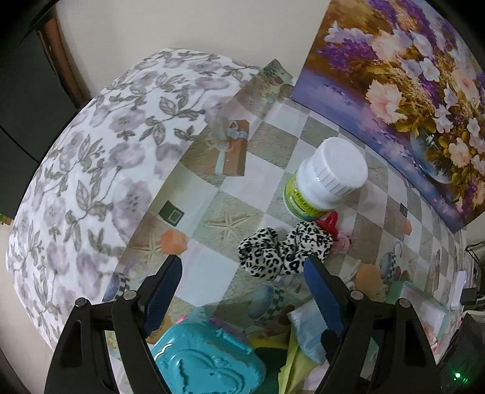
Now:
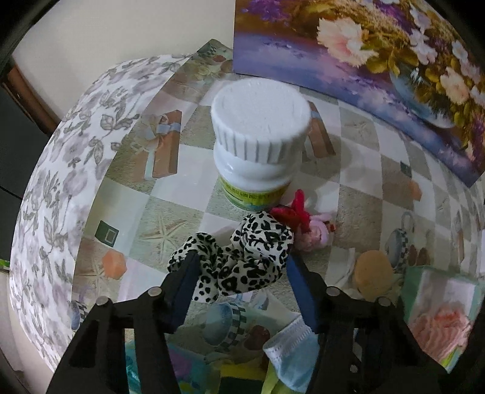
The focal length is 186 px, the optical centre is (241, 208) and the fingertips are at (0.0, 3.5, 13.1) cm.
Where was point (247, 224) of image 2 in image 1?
[303, 227]
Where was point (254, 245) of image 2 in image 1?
[309, 242]
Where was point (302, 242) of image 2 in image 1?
[333, 247]
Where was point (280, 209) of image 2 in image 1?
[321, 222]
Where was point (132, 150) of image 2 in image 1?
[205, 144]
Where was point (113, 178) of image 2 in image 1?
[185, 165]
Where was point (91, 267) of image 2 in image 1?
[147, 242]
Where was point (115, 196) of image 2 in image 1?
[184, 182]
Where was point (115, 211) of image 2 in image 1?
[182, 194]
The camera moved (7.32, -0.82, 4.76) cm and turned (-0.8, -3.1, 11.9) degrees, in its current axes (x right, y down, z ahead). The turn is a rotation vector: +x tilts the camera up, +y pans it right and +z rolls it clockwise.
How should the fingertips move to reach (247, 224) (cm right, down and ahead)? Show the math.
Match in image 1: (303, 227)
Lens distortion: small
Corrected for the turn = (303, 227) rotated by (0.8, 3.1, -11.9) degrees = (317, 210)
Shift in x = 317 - 247 = 70 px
Pixels from centre = 317 - 241 = 76 px
Depth = (focal length × move right - pixels from centre × move ahead) / shift = (186 × 7.32 - 76 × 4.76) / 70 = (1361.52 - 361.76) / 70 = 999.76 / 70 = 14.3 cm
Right of the camera = (x - centre x) × depth / focal length = (247 - 241) × 14.3 / 186 = 0.5 cm
Down from the camera = (y - centre y) × depth / focal length = (224 - 208) × 14.3 / 186 = 1.2 cm
From the fingertips = (right, down, depth) - fingertips = (0.5, 1.2, 14.3) - (0.0, 3.5, 13.1) = (0.5, -2.3, 1.2) cm
Between the fingers? no
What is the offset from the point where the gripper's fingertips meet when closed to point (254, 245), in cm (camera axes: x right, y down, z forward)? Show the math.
Match in image 1: (309, 242)
Lens distortion: too large to triangulate
Depth ≈ 12.4 cm
Right of the camera = (x - centre x) × depth / focal length = (254 - 241) × 12.4 / 186 = 0.9 cm
Down from the camera = (y - centre y) × depth / focal length = (245 - 208) × 12.4 / 186 = 2.5 cm
From the fingertips = (right, down, depth) - fingertips = (0.9, 2.5, 12.4) - (0.0, 3.5, 13.1) = (0.9, -1.0, -0.7) cm
Between the fingers? maybe
